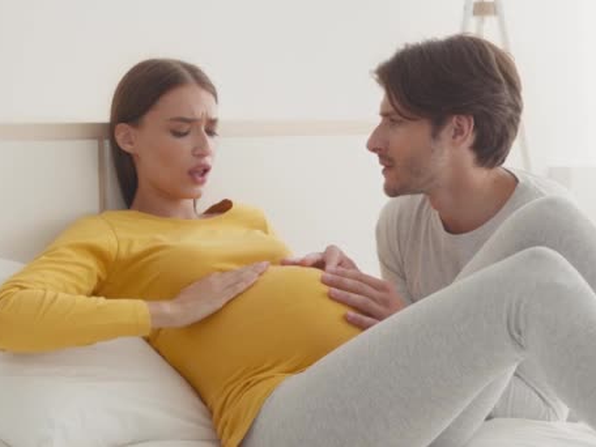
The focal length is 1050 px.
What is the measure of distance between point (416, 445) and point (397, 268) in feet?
2.25

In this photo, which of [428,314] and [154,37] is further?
[154,37]

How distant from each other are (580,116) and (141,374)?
6.21 ft

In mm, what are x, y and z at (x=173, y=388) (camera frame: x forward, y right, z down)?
(1741, -205, 272)

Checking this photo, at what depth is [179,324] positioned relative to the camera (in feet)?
5.64

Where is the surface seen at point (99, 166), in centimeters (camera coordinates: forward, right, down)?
(204, -38, -11)

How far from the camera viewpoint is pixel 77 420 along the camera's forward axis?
1.61 m

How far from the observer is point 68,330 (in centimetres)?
160

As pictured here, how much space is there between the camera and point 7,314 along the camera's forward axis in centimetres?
159

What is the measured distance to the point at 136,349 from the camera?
1808mm

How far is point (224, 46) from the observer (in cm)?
295

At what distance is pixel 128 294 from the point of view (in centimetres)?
185

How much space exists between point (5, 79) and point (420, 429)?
161cm

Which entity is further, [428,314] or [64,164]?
[64,164]

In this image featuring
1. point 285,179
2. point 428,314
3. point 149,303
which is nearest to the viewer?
point 428,314

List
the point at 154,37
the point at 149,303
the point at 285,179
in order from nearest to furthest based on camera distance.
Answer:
the point at 149,303 < the point at 285,179 < the point at 154,37

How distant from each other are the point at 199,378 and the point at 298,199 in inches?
26.3

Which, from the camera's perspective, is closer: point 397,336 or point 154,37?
point 397,336

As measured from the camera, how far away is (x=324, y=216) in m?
2.39

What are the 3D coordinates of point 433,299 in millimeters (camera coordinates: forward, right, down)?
(1431, 184, 104)

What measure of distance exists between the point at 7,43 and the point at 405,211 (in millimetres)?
1126

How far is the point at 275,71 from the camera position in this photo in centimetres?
305

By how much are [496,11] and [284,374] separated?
1.57 m
